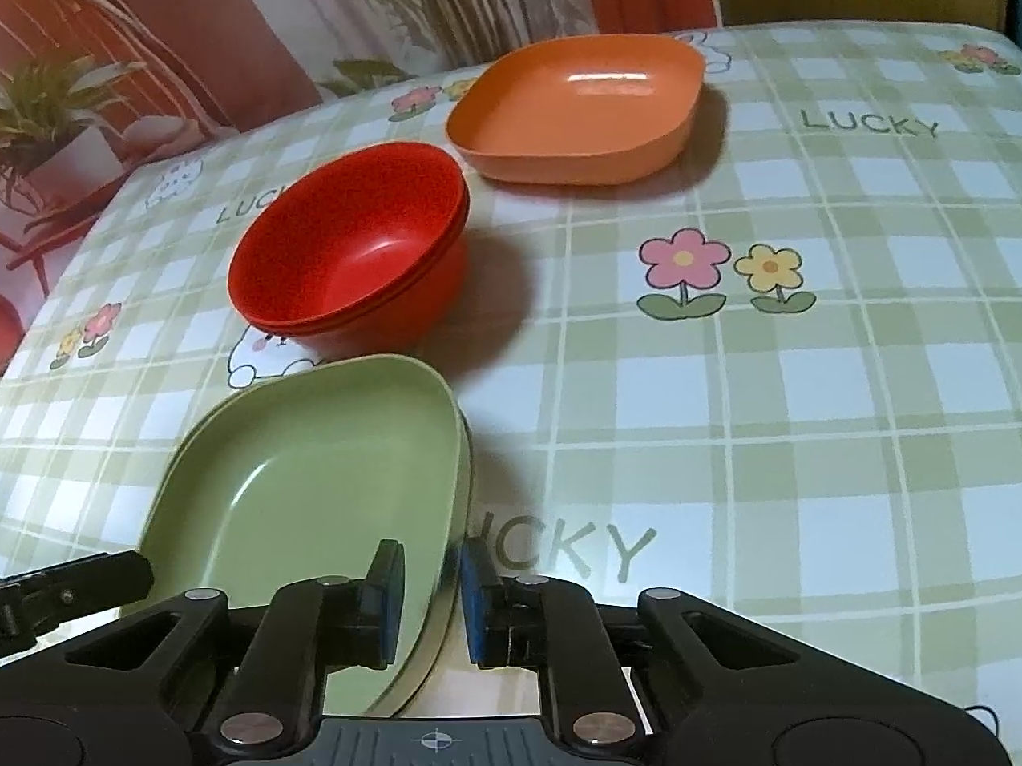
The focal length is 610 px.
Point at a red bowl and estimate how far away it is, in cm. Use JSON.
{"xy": [343, 237], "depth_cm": 30.7}
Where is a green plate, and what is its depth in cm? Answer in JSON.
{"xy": [317, 465], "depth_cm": 22.4}
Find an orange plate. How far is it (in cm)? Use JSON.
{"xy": [570, 110], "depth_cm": 33.7}
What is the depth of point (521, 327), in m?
0.266
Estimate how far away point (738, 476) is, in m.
0.193
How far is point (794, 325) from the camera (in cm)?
21.2
